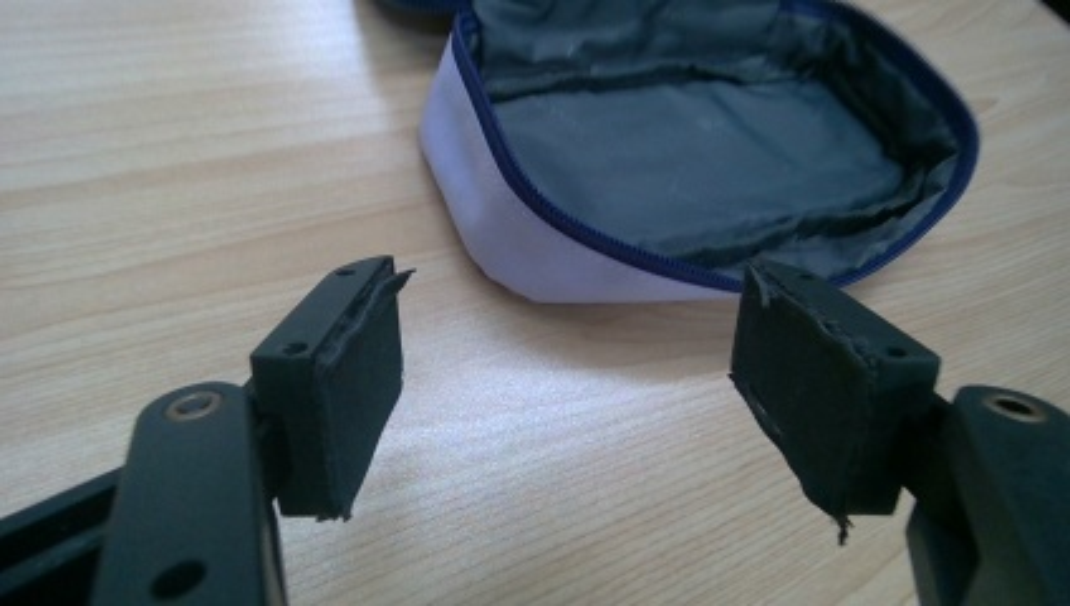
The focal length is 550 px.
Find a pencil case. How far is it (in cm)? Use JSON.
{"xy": [667, 140], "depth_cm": 22.9}
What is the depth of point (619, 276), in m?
0.16
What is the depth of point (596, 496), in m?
0.16
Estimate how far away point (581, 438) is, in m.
0.17
